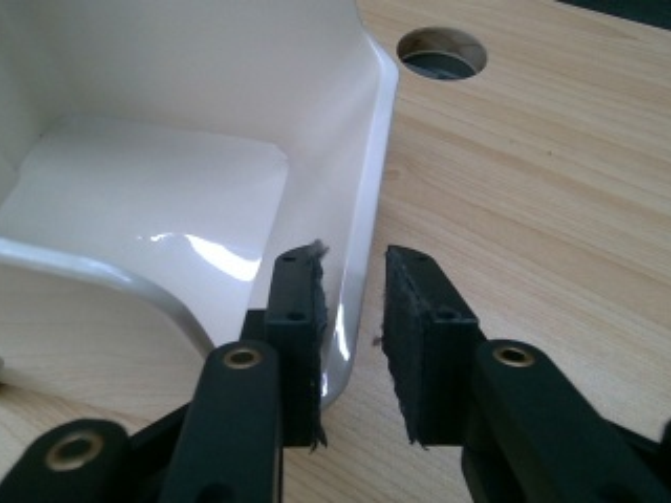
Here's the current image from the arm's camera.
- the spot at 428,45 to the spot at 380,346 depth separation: 11.6 cm
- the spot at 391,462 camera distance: 14.4 cm
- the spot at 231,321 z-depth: 16.8 cm
